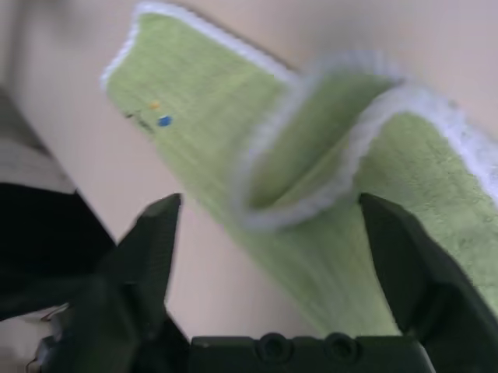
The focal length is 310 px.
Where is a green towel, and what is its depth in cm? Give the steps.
Position in the image: (275, 148)
Opposite edges: (232, 237), (405, 77)
Span in the image = √((405 - 232)² + (237 - 77)²) = 236 px
Actual span ≈ 15.6 cm
Distance = focal length · actual span / span in the image = 310 · 15.6 / 236 = 20.5 cm
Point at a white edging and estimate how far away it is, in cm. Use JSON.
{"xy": [246, 50], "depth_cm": 22.9}
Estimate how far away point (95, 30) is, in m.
0.34
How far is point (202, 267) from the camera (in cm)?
25.6
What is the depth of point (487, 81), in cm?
14.4
